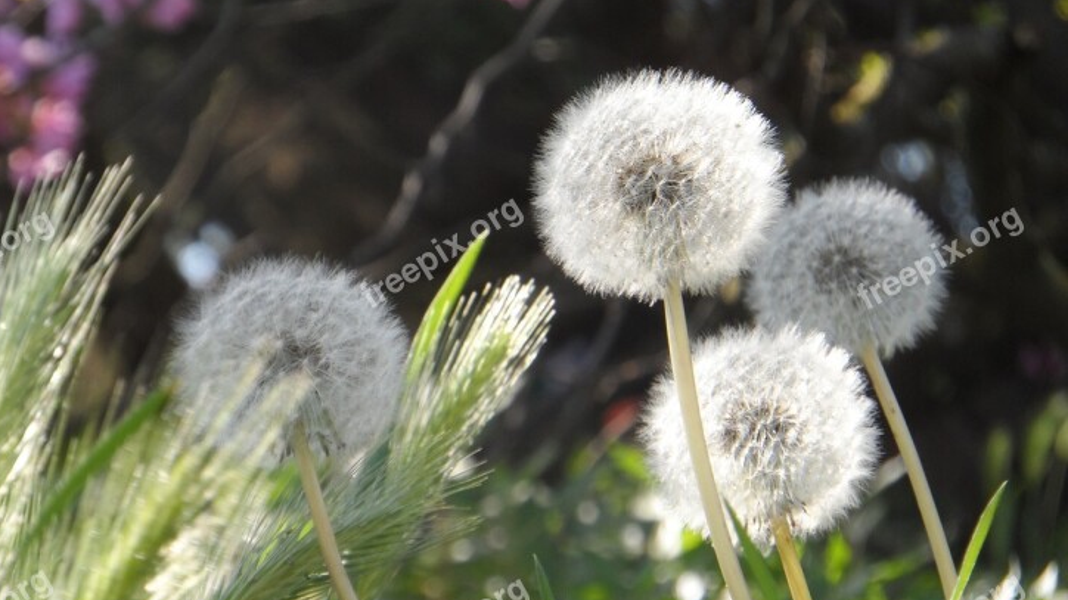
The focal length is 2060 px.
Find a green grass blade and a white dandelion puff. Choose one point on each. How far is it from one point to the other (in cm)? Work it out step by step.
Green grass blade: pixel (961, 587), depth ≈ 35.8 cm
White dandelion puff: pixel (658, 183), depth ≈ 37.2 cm
Difference across the image ≈ 8.8 cm
Depth difference = 37.2 - 35.8 = 1.4 cm
Straight-line distance = √(difference across the image² + depth difference²) = √(8.8² + 1.4²) = 8.9 cm
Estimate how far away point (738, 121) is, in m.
0.380
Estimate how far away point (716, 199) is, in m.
0.372
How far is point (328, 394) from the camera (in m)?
0.398
